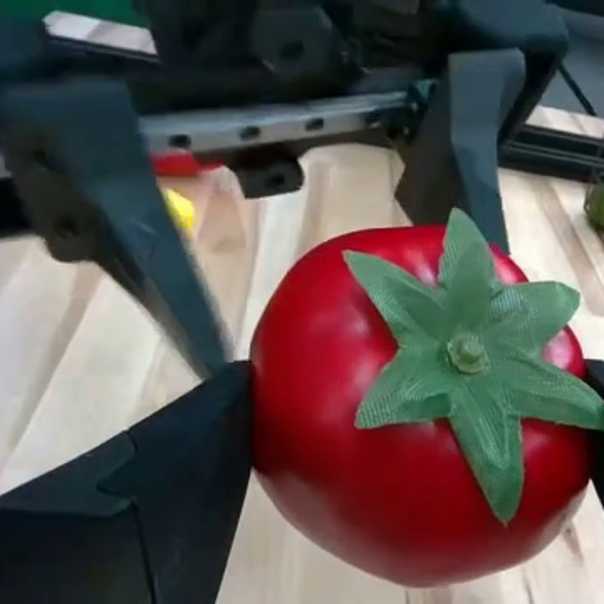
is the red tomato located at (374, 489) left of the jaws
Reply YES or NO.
YES.
